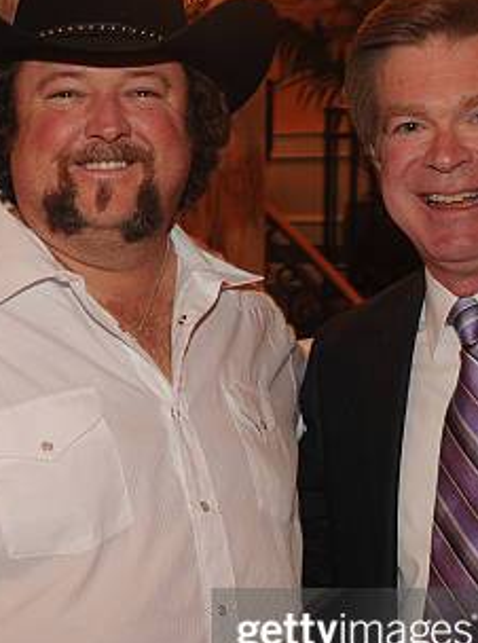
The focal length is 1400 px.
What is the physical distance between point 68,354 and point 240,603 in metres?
0.46

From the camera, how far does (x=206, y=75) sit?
245 cm

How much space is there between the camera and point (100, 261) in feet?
7.42

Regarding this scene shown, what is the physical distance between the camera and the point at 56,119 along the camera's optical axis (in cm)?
227

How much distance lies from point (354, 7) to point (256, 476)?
7.60 m

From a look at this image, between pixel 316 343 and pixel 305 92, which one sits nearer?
pixel 316 343

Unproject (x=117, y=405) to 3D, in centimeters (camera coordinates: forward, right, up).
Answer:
(209, -18, -13)

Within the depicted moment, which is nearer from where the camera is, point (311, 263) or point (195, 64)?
point (195, 64)

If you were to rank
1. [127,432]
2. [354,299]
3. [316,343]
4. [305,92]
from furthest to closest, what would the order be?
[305,92] > [354,299] > [316,343] > [127,432]

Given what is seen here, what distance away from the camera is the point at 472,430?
2.18m

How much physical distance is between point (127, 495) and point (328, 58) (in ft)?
24.2

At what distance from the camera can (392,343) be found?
2.41 m

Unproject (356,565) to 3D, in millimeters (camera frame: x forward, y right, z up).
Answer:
(2313, 197, -409)

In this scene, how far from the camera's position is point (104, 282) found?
89.7 inches

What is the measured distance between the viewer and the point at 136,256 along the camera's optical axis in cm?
227

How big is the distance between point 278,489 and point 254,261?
3320 millimetres

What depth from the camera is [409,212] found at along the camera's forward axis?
230cm

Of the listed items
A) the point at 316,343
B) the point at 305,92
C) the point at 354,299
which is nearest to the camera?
the point at 316,343

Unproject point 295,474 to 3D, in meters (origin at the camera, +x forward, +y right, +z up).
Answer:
(2.35, 0.09, -0.26)

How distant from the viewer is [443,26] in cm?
228

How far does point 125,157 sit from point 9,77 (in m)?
0.28

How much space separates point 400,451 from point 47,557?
2.08ft

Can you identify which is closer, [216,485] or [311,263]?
[216,485]
